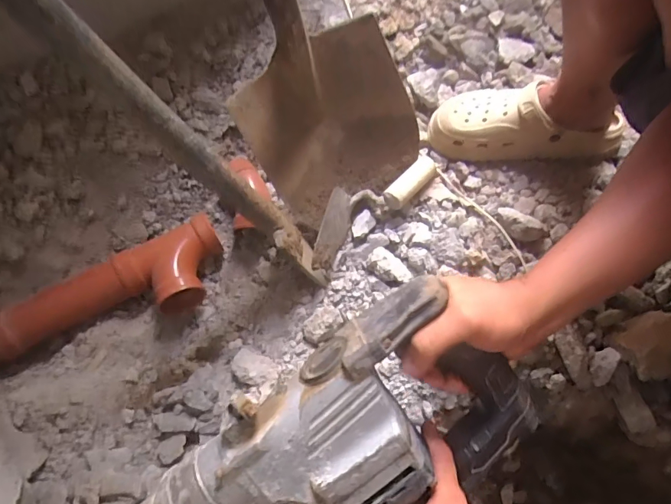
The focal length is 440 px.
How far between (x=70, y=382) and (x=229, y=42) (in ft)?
1.874

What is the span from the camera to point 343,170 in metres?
0.643

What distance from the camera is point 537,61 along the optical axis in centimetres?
78.1

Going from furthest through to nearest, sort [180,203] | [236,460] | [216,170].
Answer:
[180,203]
[216,170]
[236,460]

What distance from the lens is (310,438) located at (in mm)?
326

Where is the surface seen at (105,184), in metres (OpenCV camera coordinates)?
(-0.346, -0.101, 0.691)

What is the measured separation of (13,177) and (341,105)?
0.452 meters

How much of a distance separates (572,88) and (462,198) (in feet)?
0.656

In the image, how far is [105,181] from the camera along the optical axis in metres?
0.690

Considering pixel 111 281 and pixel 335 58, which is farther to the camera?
pixel 111 281

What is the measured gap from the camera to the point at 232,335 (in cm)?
61.1

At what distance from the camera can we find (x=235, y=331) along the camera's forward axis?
61.2 cm

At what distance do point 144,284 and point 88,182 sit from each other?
0.566 ft

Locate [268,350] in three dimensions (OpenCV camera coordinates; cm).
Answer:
(-8.9, 13.2, 59.8)

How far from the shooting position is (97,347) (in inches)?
23.73

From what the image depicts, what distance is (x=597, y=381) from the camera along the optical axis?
20.83 inches

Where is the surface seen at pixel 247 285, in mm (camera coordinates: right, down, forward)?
(-124, 47, 640)

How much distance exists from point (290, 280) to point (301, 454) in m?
0.320

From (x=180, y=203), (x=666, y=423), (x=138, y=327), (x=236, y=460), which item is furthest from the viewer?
(x=180, y=203)

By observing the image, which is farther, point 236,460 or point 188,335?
point 188,335

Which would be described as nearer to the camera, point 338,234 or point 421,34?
point 338,234

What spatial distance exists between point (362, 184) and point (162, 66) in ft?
1.297

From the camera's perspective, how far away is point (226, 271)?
2.182 ft
